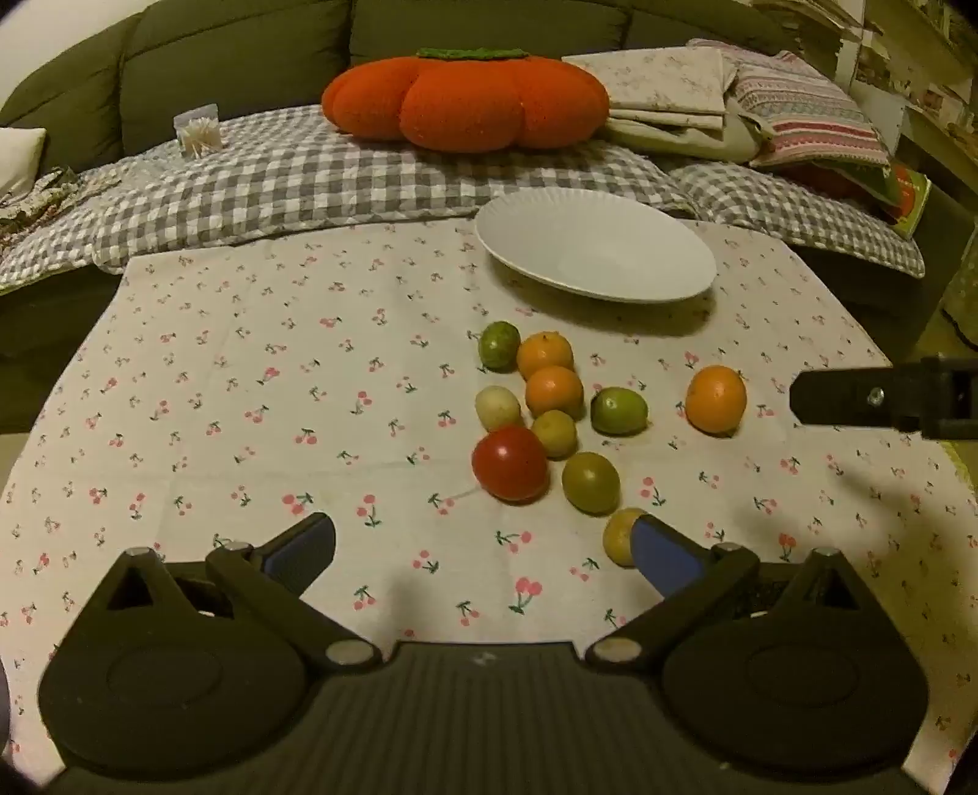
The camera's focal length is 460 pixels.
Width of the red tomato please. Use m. 0.036
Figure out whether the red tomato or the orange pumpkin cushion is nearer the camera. red tomato
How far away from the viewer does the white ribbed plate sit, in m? 0.414
